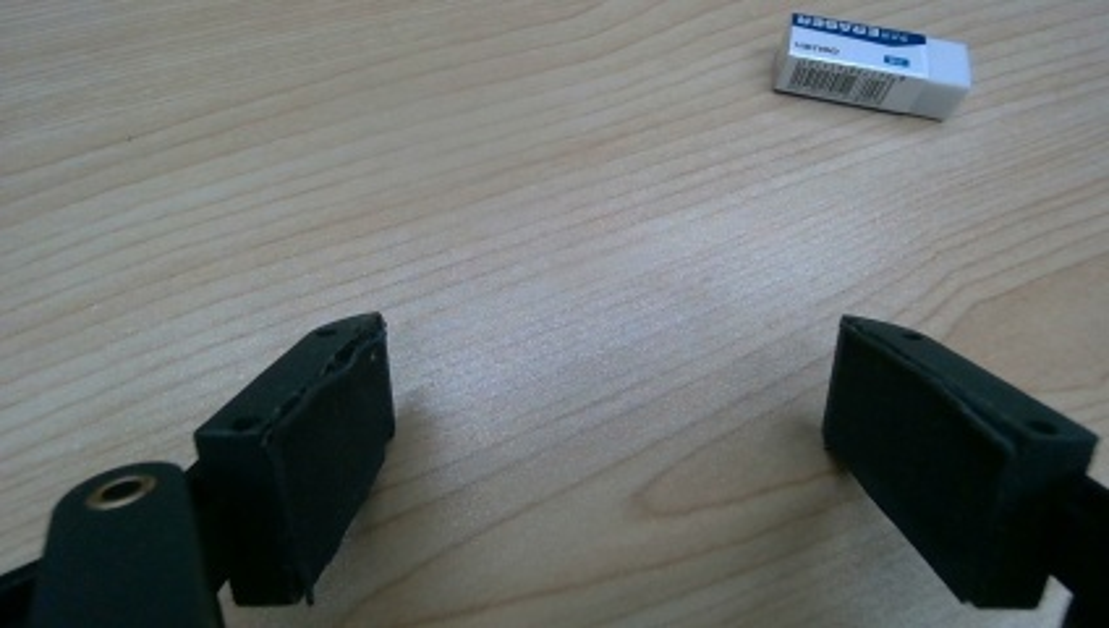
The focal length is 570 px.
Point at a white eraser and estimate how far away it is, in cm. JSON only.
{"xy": [848, 61], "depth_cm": 13.5}
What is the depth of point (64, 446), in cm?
10.2
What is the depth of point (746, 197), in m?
0.129
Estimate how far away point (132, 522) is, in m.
0.053
